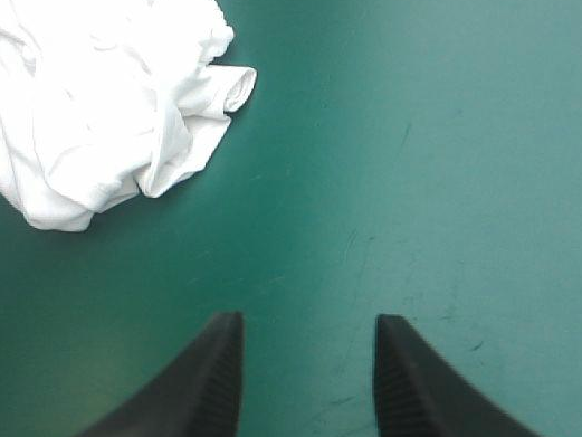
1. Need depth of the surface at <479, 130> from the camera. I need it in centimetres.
36.5cm
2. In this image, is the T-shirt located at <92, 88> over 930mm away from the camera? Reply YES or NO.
NO
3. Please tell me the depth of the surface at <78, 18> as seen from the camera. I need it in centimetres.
42.4cm
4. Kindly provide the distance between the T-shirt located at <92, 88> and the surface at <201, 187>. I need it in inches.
3.9in
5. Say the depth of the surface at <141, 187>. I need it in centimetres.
37.8cm
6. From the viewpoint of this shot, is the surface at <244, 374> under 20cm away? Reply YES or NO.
NO
